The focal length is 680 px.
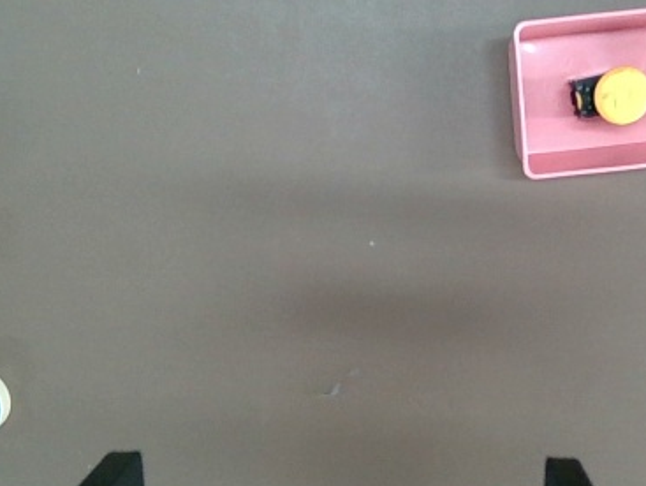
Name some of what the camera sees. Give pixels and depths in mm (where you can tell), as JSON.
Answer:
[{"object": "button", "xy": [623, 97], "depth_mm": 442}, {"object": "box", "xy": [532, 120]}]

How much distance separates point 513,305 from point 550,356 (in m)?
0.057

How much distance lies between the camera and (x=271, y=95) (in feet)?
1.788

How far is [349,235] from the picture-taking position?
565 millimetres

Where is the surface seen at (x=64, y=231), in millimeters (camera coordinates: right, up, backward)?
(-212, 10, -586)

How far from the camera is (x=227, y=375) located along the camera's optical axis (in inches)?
23.73

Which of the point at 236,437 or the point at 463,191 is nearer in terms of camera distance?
the point at 463,191

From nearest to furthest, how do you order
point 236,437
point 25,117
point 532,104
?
point 532,104, point 25,117, point 236,437

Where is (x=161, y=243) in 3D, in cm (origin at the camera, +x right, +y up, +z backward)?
(-13.2, 0.0, -58.1)

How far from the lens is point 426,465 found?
0.605m

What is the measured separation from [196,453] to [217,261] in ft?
0.584

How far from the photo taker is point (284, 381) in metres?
0.599

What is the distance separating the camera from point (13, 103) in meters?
0.566

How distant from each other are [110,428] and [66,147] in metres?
0.248

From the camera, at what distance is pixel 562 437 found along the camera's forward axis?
1.928 feet

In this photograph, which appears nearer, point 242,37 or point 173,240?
point 242,37

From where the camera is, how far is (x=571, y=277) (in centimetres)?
55.5

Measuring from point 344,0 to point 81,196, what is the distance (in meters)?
0.265
